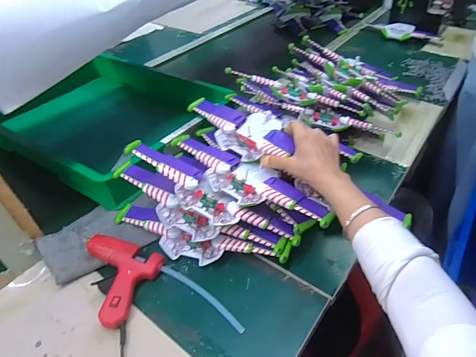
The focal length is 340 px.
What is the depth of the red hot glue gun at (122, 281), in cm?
49.6
